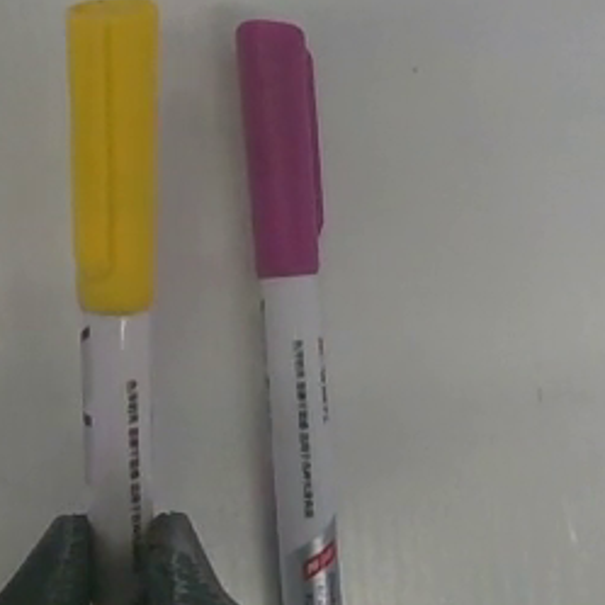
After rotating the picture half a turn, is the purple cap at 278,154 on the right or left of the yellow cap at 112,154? left
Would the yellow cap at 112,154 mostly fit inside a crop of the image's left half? yes
